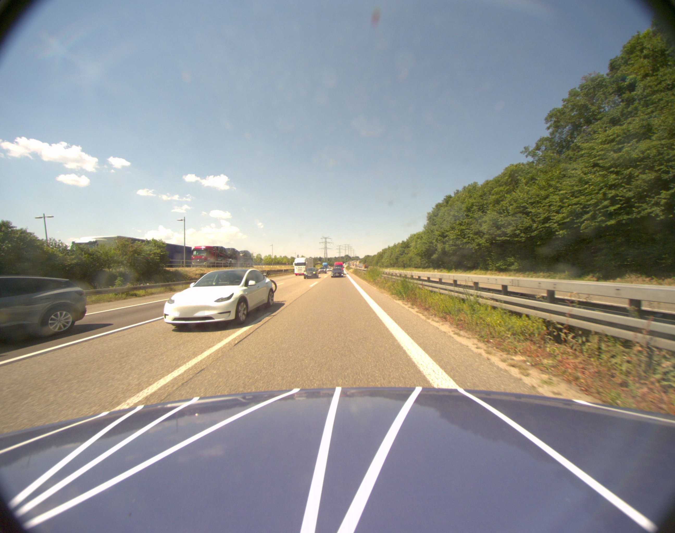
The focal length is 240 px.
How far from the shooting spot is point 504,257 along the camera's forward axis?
3748 cm

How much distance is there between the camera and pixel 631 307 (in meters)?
3.29

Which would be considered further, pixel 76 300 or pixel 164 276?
pixel 164 276

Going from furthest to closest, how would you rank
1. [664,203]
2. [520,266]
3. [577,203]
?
1. [520,266]
2. [577,203]
3. [664,203]

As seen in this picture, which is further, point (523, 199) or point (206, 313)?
point (523, 199)

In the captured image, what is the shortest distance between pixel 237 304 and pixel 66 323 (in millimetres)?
4634

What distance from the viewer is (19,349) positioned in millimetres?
5571

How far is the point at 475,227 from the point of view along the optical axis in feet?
137

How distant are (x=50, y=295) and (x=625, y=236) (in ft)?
122

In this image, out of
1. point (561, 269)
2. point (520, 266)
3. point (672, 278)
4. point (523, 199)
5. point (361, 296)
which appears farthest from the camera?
point (520, 266)

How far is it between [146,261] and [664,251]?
42004 millimetres

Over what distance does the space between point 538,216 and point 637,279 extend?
11.0m

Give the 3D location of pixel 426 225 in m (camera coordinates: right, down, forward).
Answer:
(25.18, -12.53, 68.17)

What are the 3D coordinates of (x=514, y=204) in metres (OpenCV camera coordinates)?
(24.79, -9.07, 33.40)

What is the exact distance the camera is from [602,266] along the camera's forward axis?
23766 mm

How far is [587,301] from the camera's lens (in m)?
3.86

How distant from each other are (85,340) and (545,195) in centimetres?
3821

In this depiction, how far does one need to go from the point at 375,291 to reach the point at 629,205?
22.8 m

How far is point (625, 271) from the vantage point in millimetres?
21937

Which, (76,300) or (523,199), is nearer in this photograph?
(76,300)

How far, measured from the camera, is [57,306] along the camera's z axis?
6.23 m

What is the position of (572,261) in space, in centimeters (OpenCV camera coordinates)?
(2685, -87, 2719)

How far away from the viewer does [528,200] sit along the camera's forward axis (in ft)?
98.0
